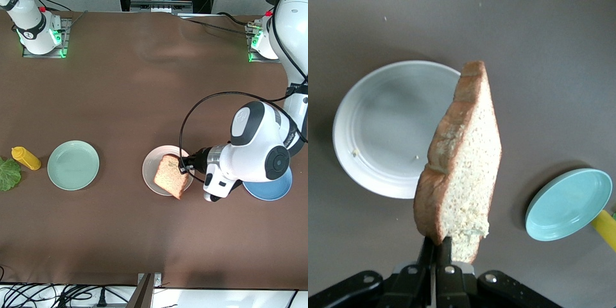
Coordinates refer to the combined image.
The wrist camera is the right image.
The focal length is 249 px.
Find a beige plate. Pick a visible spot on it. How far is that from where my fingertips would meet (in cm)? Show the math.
Where the fingertips would meet: pixel (437, 250), depth ~ 16.4 cm
Beige plate: pixel (373, 135), depth ~ 31.6 cm
Ahead = object depth - fingertip depth = 31.6 - 16.4 = 15.2 cm
Right of the fingertips ~ -9.0 cm
Down from the fingertips ~ -8.9 cm
Distance = sqrt(ahead**2 + right**2 + down**2) = sqrt(15.2**2 + (-9.0)**2 + (-8.9)**2) = 19.8 cm
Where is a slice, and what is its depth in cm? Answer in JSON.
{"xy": [462, 165], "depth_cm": 15.2}
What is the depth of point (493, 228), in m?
0.513
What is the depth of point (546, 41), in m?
0.318
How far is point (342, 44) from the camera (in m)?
0.257
